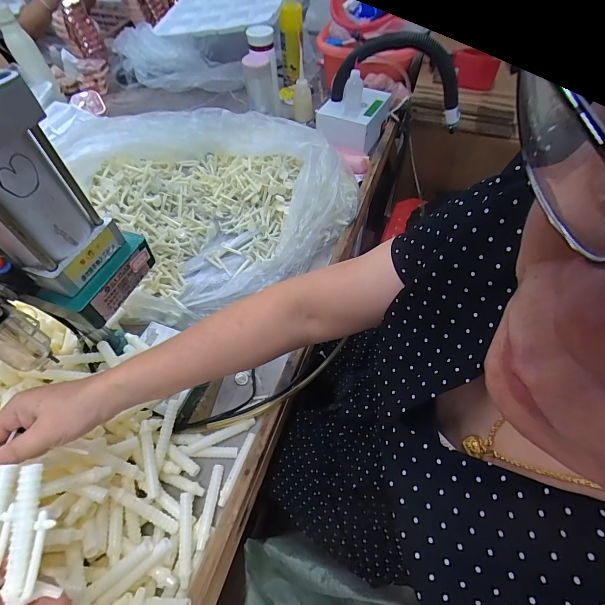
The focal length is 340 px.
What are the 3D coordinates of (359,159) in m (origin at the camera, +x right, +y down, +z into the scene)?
(0.126, -0.317, 0.753)

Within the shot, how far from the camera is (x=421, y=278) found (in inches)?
10.59

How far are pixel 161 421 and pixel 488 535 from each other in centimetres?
39.7

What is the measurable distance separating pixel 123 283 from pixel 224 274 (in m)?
0.330

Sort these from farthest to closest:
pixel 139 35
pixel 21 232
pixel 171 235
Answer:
pixel 139 35 > pixel 171 235 > pixel 21 232

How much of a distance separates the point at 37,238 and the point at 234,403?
343 millimetres

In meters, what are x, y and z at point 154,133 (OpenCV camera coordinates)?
(-0.315, -0.359, 0.725)

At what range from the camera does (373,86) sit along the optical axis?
2.674ft

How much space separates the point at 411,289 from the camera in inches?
11.09

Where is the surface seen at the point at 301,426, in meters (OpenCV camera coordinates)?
(-0.001, 0.214, 0.591)

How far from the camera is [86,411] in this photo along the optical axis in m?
0.313

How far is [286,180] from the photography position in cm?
69.1

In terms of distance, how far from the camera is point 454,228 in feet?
0.863

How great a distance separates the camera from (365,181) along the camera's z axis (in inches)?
29.59

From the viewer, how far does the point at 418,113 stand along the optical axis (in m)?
0.846

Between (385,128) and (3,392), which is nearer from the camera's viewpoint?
(3,392)

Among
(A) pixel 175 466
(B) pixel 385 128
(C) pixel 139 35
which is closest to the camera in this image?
(A) pixel 175 466

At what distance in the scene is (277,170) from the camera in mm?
684

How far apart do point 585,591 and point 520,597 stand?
33mm

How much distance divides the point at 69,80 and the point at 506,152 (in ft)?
4.464

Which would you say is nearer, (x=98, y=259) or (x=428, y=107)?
(x=98, y=259)

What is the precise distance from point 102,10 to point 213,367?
217.9 cm

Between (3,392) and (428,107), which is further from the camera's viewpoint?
(428,107)
